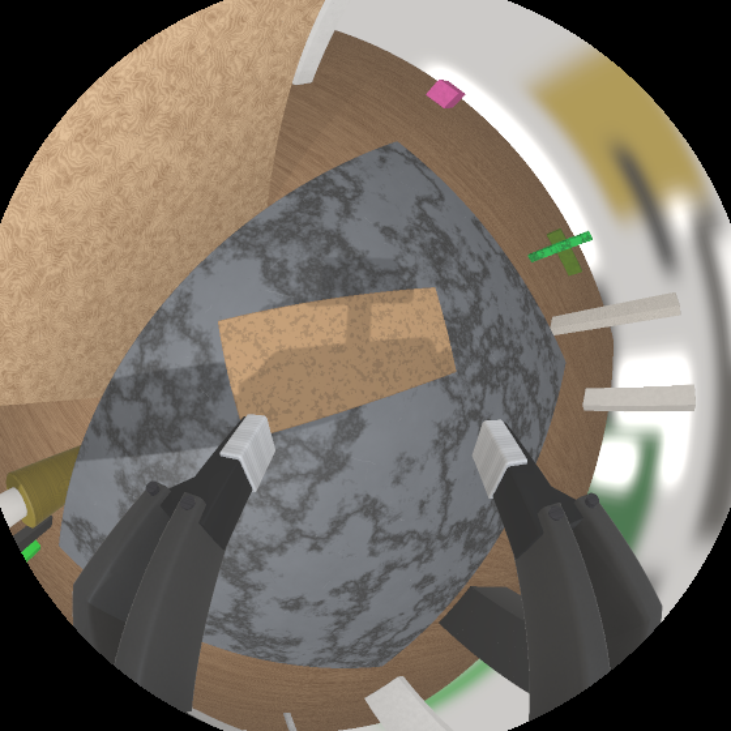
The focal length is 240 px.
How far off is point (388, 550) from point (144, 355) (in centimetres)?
39.3

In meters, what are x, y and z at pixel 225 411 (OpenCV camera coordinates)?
(-0.143, 0.047, 0.217)

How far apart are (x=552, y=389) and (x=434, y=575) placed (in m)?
0.49

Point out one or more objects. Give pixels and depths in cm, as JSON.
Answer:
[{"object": "box", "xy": [334, 354], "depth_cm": 17.0}]

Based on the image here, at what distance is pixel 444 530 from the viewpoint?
1.047 feet

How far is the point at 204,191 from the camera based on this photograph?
41.8 centimetres

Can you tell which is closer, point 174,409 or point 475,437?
point 174,409

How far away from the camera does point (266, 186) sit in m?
0.64

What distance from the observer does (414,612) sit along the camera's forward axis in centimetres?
29.0

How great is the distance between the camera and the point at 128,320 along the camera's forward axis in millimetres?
479

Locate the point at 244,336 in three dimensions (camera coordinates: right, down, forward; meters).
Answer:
(-0.079, -0.019, 0.146)

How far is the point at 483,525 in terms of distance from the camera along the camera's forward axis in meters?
0.36

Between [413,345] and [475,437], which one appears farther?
[475,437]

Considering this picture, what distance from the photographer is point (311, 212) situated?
265 millimetres

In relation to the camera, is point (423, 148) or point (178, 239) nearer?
point (178, 239)

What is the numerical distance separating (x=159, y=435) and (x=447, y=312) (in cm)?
39.9

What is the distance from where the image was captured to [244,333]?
14.6 centimetres

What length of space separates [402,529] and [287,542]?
0.16 meters
